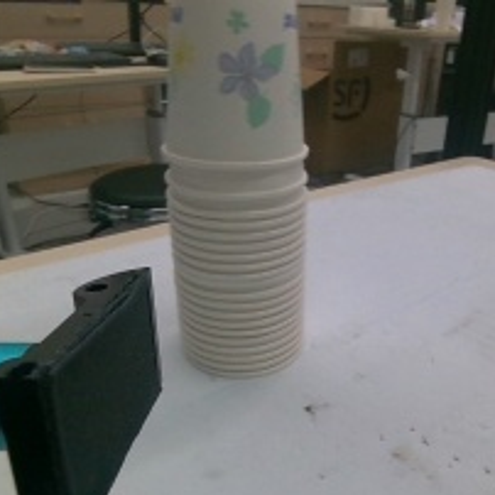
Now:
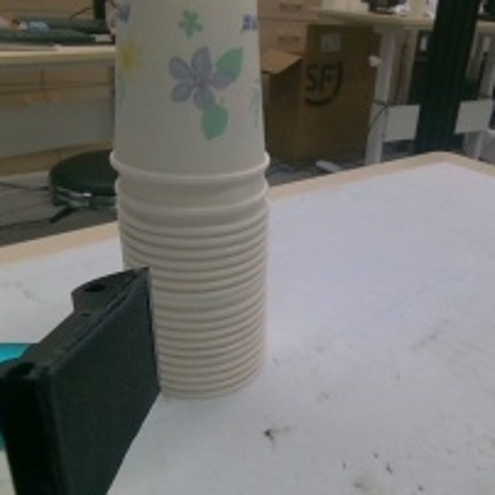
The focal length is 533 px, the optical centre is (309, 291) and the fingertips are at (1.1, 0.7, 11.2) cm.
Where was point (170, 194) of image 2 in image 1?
[217, 181]
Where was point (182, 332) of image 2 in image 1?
[225, 312]
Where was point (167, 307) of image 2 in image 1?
[211, 288]
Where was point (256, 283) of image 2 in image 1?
[295, 267]
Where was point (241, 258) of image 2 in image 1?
[282, 241]
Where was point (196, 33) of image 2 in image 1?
[242, 31]
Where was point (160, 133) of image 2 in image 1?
[209, 123]
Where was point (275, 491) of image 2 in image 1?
[317, 459]
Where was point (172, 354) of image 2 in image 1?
[216, 334]
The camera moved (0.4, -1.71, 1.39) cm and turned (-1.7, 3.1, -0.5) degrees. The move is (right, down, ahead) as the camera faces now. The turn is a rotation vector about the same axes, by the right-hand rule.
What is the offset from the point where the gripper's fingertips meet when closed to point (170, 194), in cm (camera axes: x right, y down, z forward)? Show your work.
In image 1: (217, 181)
Lens distortion: small
Without the rotation = (217, 181) rotated by (1.7, -3.1, 0.5) degrees = (187, 162)
Shift in y = 162 - 194 = -32 px
Pixels from centre = 162 - 291 = -129 px
Depth = (focal length · move down - pixels from centre · move ahead) / shift = (533 · (-1.71) - (-129) · 1.39) / (-32) = (-911.43 - (-179.31)) / (-32) = -732.12 / (-32) = 22.9 cm
Right of the camera = (x - centre x) · depth / focal length = (170 - 309) · 22.9 / 533 = -6.0 cm
Down from the camera = (y - centre y) · depth / focal length = (194 - 291) · 22.9 / 533 = -4.2 cm
From the fingertips = (right, down, depth) - fingertips = (-6.0, -4.2, 22.9) - (1.1, 0.7, 11.2) = (-7.1, -4.9, 11.7) cm
Between the fingers? no
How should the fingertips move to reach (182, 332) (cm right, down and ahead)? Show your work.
In image 1: (225, 312)
Lens distortion: small
Without the rotation = (225, 312) rotated by (1.7, -3.1, 0.5) degrees = (195, 295)
Shift in y = 295 - 332 = -37 px
Pixels from centre = 295 - 291 = 4 px
Depth = (focal length · move down - pixels from centre · move ahead) / shift = (533 · (-1.71) - 4 · 1.39) / (-37) = (-911.43 - 5.56) / (-37) = -916.99 / (-37) = 24.8 cm
Right of the camera = (x - centre x) · depth / focal length = (182 - 309) · 24.8 / 533 = -5.9 cm
Down from the camera = (y - centre y) · depth / focal length = (332 - 291) · 24.8 / 533 = 1.9 cm
From the fingertips = (right, down, depth) - fingertips = (-5.9, 1.9, 24.8) - (1.1, 0.7, 11.2) = (-7.0, 1.2, 13.6) cm
Between the fingers? no
